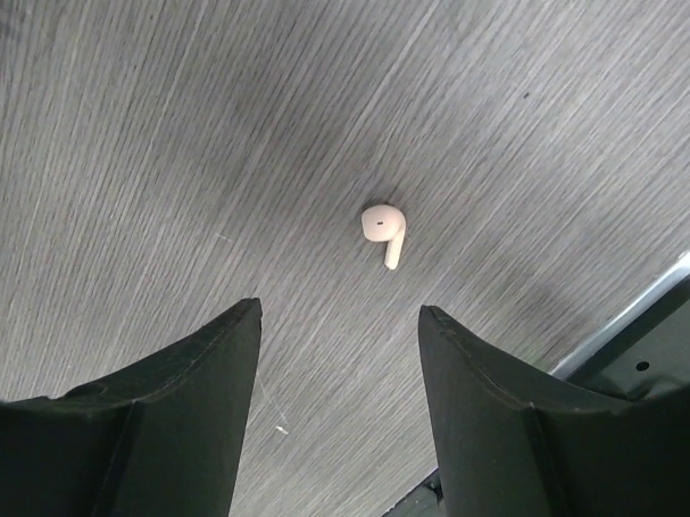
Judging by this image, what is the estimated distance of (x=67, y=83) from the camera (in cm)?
17.2

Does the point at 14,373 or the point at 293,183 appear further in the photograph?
the point at 14,373

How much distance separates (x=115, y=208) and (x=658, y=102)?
0.740 ft

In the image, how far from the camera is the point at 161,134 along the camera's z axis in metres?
0.180

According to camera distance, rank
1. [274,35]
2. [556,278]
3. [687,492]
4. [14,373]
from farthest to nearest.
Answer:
[14,373] > [556,278] > [274,35] > [687,492]

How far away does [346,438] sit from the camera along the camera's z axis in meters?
0.260

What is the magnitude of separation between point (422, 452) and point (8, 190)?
25.2 cm

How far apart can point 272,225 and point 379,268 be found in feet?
0.171

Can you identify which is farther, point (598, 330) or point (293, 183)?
point (598, 330)

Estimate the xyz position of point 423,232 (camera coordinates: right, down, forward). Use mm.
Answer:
(35, -11, 196)

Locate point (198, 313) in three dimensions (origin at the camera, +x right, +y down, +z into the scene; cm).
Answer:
(-7.3, 2.7, 22.1)

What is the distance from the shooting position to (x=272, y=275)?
0.209 meters

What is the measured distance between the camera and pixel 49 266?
0.692 feet

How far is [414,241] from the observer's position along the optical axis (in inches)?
7.81

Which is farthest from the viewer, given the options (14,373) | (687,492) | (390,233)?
(14,373)

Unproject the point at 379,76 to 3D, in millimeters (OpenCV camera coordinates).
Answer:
(13, -68, 167)

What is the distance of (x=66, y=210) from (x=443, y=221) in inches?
6.58

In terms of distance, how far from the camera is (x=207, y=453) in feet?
0.308

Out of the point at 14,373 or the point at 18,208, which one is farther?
the point at 14,373

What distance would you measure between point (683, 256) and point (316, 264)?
0.165m

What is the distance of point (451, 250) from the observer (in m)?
0.200

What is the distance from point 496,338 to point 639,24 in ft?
0.465

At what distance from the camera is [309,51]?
0.164 m
